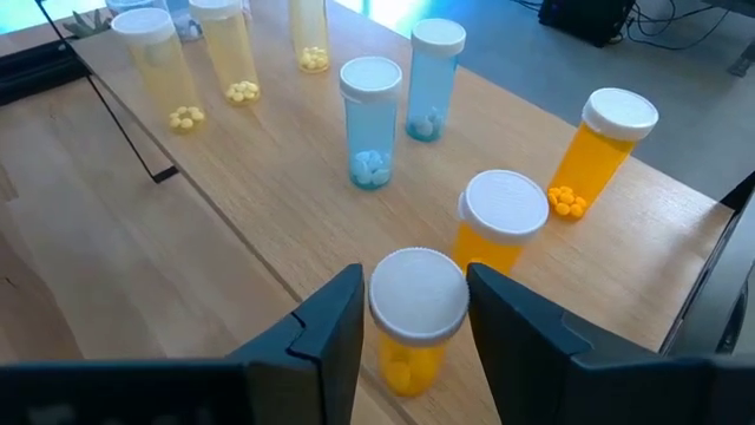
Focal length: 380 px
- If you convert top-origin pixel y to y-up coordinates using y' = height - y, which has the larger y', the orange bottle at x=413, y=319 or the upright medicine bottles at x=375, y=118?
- The upright medicine bottles.
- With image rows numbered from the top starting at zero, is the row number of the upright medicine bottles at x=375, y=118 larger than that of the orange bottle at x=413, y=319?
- No.
